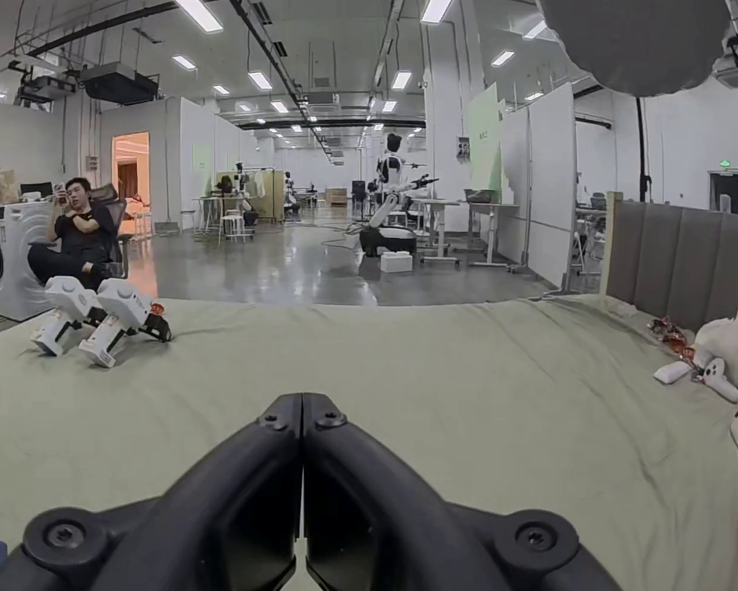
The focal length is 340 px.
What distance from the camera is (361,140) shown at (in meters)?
6.517

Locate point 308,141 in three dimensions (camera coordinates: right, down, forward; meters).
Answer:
(-1.189, -3.192, 6.485)

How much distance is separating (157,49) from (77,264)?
262.13 inches

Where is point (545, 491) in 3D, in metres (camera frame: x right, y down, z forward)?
(0.241, 0.258, 0.371)

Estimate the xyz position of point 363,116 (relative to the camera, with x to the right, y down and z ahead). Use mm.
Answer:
(-14, -3931, 6842)

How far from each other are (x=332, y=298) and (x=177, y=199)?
491.6 cm

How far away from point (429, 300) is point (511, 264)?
1643mm

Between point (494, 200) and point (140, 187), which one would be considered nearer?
point (494, 200)

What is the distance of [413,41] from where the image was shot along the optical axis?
548.3 cm

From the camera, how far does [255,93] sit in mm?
6320

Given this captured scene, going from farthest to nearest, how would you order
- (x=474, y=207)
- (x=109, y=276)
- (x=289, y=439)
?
1. (x=474, y=207)
2. (x=109, y=276)
3. (x=289, y=439)

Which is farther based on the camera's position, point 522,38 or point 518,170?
point 522,38

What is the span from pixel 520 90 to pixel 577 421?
24.348 feet

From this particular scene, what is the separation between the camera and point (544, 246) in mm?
3071

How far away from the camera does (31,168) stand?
3944 mm

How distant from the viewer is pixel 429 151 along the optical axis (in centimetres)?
563.9

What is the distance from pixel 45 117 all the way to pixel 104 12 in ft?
9.323

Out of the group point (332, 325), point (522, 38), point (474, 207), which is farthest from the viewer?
point (522, 38)

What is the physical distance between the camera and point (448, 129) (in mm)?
5452

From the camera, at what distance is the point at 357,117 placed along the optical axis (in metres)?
6.783

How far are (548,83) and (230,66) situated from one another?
696.3 centimetres

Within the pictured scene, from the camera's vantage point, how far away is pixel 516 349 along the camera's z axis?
782 mm

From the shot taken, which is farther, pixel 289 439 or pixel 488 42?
pixel 488 42
